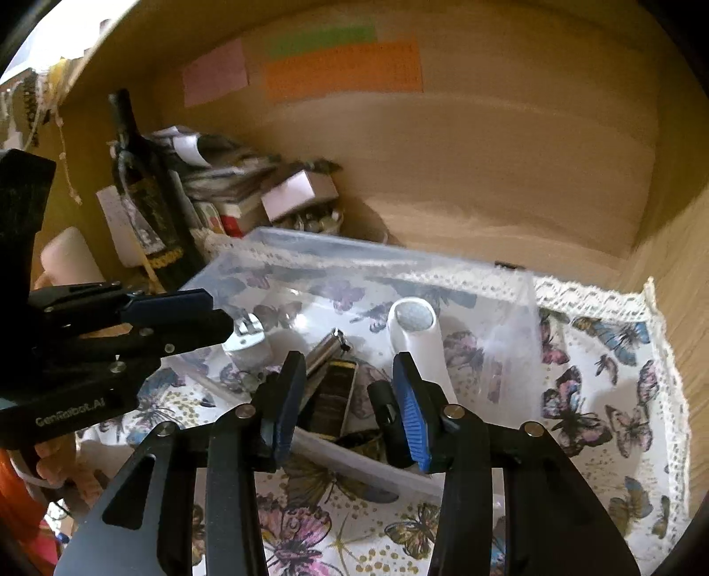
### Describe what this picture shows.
Black gripper jaws reach towards a clear bin holding a few small items, with a dark bottle and a cluttered pile behind it against a wooden backdrop.

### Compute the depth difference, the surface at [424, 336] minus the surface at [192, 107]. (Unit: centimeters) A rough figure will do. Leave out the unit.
-15

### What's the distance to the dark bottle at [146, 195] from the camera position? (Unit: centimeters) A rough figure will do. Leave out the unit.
24

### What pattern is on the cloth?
Colourful butterflies

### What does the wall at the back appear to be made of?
It appears to be made of wood.

